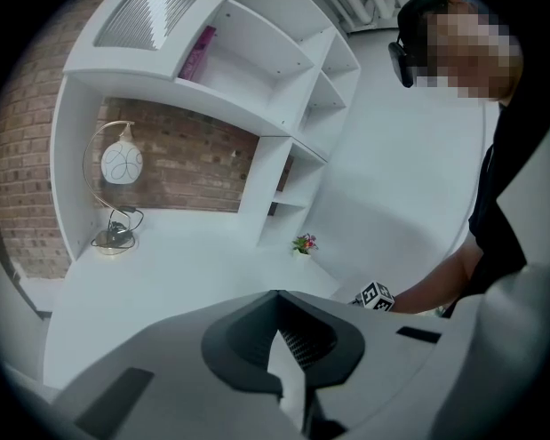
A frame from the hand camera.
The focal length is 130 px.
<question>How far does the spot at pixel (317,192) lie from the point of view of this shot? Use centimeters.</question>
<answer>88.9 cm</answer>
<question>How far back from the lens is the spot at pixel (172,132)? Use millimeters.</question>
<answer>437 mm</answer>
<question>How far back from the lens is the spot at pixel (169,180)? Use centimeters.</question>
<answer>52.3 cm</answer>
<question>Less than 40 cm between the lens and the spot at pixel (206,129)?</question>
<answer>no</answer>
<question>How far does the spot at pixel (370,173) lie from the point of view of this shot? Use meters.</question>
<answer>0.641 m</answer>
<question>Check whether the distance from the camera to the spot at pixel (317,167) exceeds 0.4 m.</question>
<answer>yes</answer>
